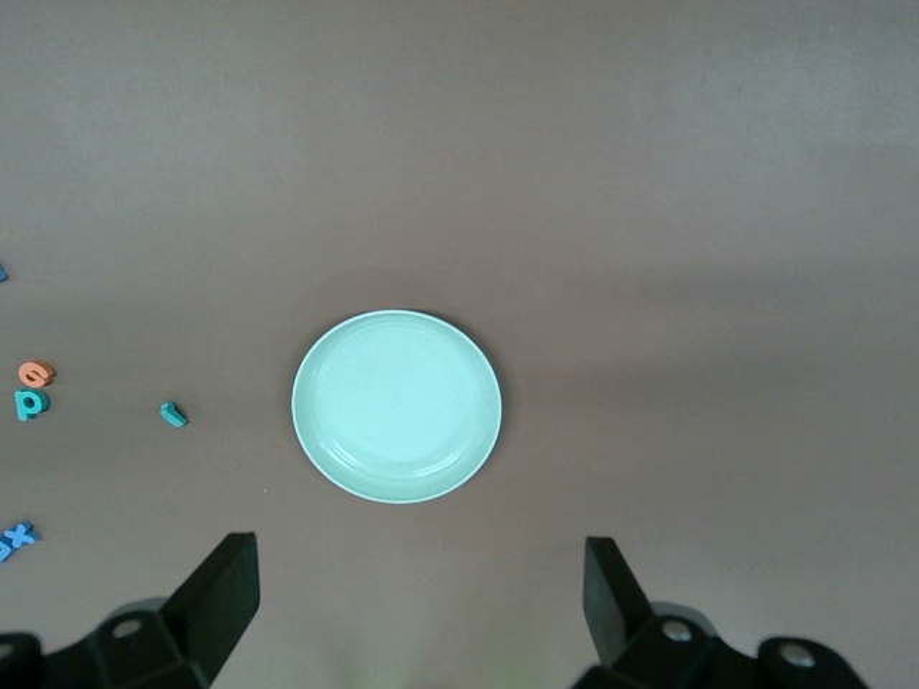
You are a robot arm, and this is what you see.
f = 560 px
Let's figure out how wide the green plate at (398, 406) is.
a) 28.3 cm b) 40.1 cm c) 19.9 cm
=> c) 19.9 cm
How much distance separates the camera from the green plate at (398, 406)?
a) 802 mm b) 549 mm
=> b) 549 mm
